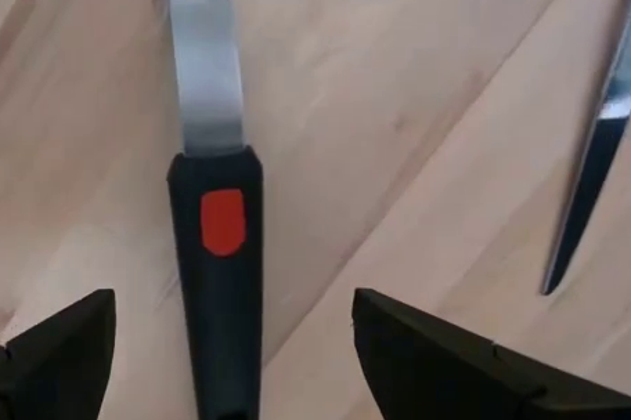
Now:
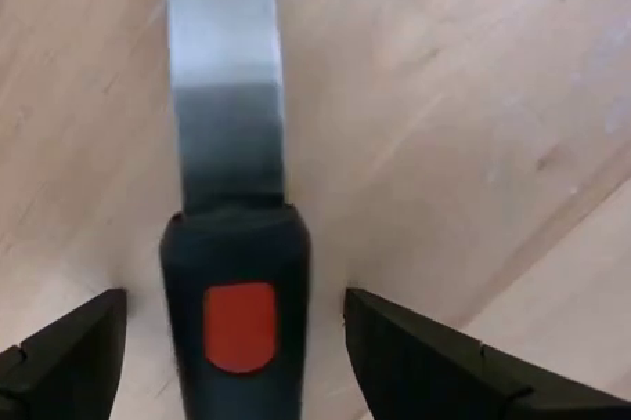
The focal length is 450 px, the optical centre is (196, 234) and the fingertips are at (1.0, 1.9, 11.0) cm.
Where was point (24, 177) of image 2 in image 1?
[59, 148]
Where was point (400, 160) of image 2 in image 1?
[310, 129]
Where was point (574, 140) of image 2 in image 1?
[414, 108]
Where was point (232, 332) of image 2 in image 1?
[222, 224]
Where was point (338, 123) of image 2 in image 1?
[270, 104]
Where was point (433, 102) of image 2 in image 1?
[327, 87]
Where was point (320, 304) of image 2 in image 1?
[269, 217]
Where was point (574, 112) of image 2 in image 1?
[411, 90]
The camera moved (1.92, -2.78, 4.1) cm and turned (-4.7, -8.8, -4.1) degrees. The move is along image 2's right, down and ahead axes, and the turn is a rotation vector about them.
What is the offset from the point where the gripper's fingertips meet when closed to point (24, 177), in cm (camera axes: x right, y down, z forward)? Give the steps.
Same point in image 1: (59, 148)
Lens distortion: small
Without the rotation = (59, 148) rotated by (4.7, 8.8, 4.1) degrees = (137, 105)
Disparity in x = 137 − 24 = 113 px
Pixels from centre = 137 − 196 = -59 px
Depth = (focal length × move right − pixels from centre × move ahead) ÷ disparity = (450 × 1.92 − (-59) × 4.1) ÷ 113 = (864 − (-241.9)) ÷ 113 = 1105.9 ÷ 113 = 9.8 cm
Right of the camera = (x − centre x) × depth ÷ focal length = (24 − 196) × 9.8 ÷ 450 = -3.7 cm
Down from the camera = (y − centre y) × depth ÷ focal length = (177 − 234) × 9.8 ÷ 450 = -1.2 cm
Offset = (right, down, depth) − fingertips = (-3.7, -1.2, 9.8) − (1.0, 1.9, 11.0) = (-4.7, -3.1, -1.2) cm
Between the fingers? no
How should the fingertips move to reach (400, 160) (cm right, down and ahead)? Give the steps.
Same point in image 1: (310, 129)
Lens distortion: small
Without the rotation = (310, 129) rotated by (4.7, 8.8, 4.1) degrees = (400, 94)
Disparity in y = 94 − 160 = -66 px
Pixels from centre = 94 − 234 = -140 px
Depth = (focal length × move down − pixels from centre × move ahead) ÷ disparity = (450 × (-2.78) − (-140) × 4.1) ÷ (-66) = (-1251 − (-574)) ÷ (-66) = -677 ÷ (-66) = 10.3 cm
Right of the camera = (x − centre x) × depth ÷ focal length = (400 − 196) × 10.3 ÷ 450 = 4.7 cm
Down from the camera = (y − centre y) × depth ÷ focal length = (160 − 234) × 10.3 ÷ 450 = -1.7 cm
Offset = (right, down, depth) − fingertips = (4.7, -1.7, 10.3) − (1.0, 1.9, 11.0) = (3.7, -3.6, -0.7) cm
Between the fingers? no
